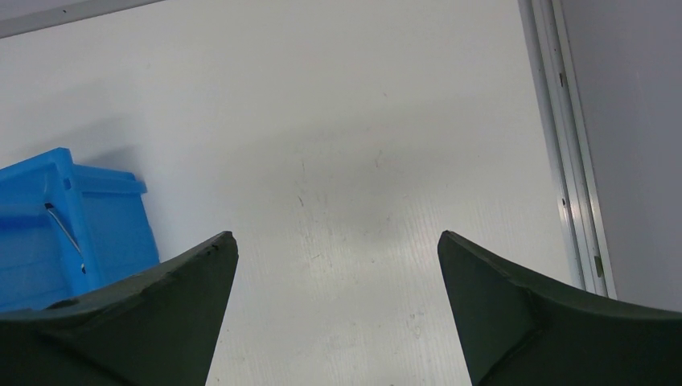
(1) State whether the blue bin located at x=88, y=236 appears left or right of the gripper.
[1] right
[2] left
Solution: 2
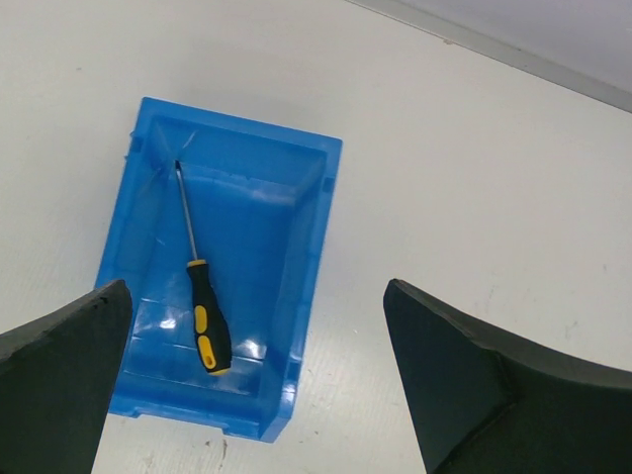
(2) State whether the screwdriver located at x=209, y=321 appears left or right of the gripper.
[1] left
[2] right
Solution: 1
